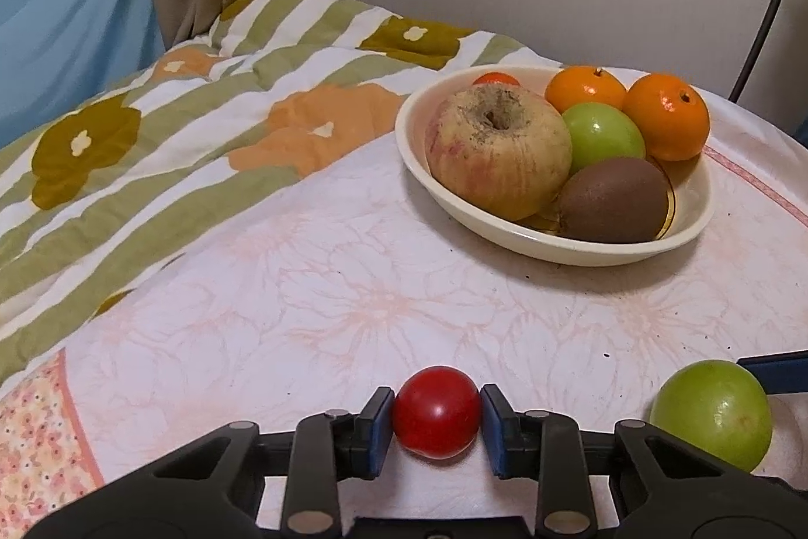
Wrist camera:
In terms of real-world dimensions, which object is larger, the small red fruit @ (438,408) or the large pale apple @ (499,147)? -> large pale apple
In this photo, which way must the small red fruit @ (438,408) travel vertically to reach the large pale apple @ (499,147): up or down? -> up
In the image, is the green apple @ (714,405) up or down from the large pale apple @ (499,147)? -> down
In the photo, is the green apple @ (714,405) right or left of the small red fruit @ (438,408)? -> right
State whether the large pale apple @ (499,147) lies to the right or left of the green apple @ (714,405) as seen in the image. -> left
